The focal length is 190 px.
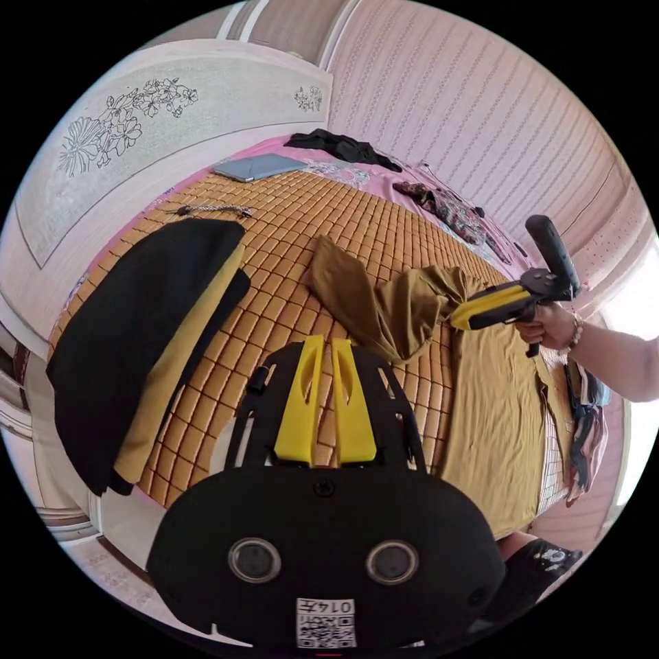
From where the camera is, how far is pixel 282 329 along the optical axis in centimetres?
23.7

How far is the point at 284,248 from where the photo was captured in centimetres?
30.2

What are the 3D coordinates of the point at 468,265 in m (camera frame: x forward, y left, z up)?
(0.466, -0.408, 0.212)

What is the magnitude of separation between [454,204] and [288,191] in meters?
0.676

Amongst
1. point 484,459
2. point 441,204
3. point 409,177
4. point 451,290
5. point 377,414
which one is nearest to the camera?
point 377,414

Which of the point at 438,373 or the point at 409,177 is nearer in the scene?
the point at 438,373

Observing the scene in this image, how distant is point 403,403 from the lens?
0.257ft

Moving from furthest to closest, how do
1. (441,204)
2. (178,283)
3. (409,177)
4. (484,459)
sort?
(409,177)
(441,204)
(484,459)
(178,283)

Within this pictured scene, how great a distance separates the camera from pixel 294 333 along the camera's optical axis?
0.238 m

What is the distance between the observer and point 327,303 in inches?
10.49

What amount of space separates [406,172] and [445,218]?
1.855 feet

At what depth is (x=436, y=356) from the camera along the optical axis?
27.7 cm

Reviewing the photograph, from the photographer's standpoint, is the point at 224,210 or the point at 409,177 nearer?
the point at 224,210

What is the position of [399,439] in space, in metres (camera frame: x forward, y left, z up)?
(0.064, -0.025, -0.038)

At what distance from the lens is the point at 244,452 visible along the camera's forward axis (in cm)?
5.9

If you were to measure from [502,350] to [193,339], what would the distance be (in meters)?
0.558

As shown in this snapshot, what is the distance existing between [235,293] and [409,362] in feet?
0.797

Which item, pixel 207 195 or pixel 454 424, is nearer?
pixel 454 424

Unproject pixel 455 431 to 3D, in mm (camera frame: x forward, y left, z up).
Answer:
(225, -179, -136)

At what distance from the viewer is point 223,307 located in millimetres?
199

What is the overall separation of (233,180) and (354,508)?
636mm

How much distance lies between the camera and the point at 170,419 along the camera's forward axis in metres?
0.158

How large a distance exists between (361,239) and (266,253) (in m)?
0.191
